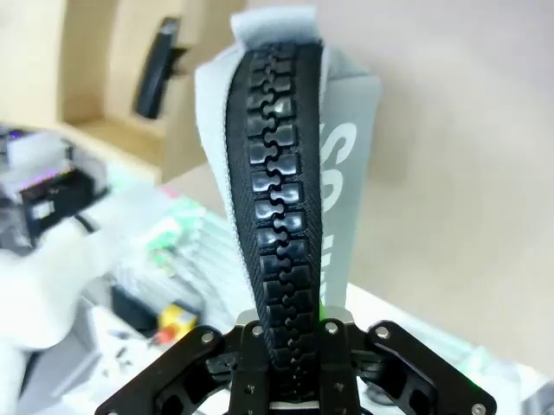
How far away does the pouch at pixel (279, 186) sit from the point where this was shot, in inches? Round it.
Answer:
Roughly 3 inches.
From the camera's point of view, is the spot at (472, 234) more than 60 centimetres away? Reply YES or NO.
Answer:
NO
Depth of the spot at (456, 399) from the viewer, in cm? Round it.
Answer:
That's 7 centimetres.
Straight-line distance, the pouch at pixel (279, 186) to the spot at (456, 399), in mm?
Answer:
Close to 80 millimetres.
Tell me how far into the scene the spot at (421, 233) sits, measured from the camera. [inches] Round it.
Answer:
About 12 inches from the camera.
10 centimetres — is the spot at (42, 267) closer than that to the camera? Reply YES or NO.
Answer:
NO
